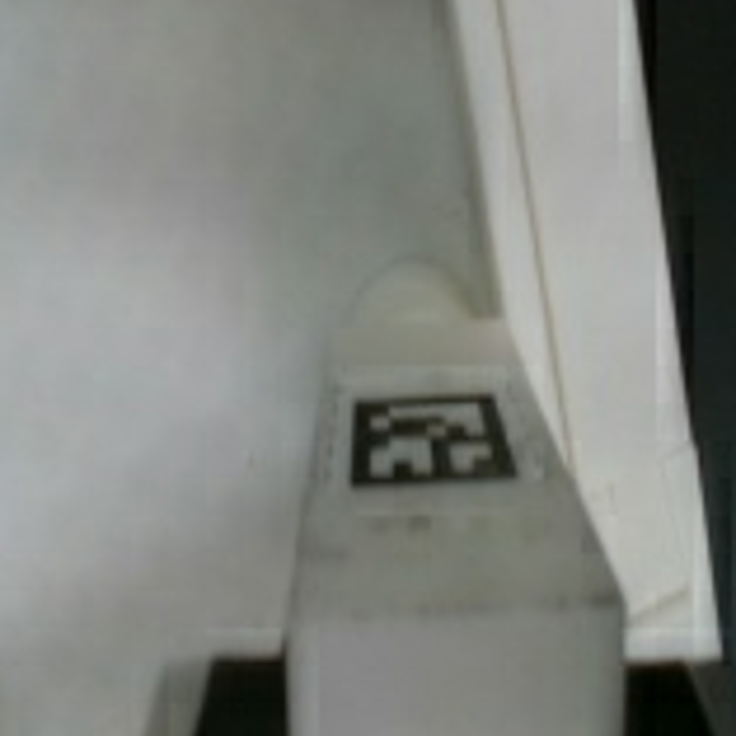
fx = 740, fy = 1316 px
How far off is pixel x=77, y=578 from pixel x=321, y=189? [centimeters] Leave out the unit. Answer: 7.1
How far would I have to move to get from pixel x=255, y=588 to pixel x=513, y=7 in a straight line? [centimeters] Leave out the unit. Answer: 8.8
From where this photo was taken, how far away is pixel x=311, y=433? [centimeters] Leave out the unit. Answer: 15.7
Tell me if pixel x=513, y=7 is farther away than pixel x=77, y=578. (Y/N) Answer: N
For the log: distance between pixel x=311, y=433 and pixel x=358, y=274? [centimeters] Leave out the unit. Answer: 2.2
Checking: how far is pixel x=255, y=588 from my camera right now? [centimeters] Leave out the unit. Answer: 16.2
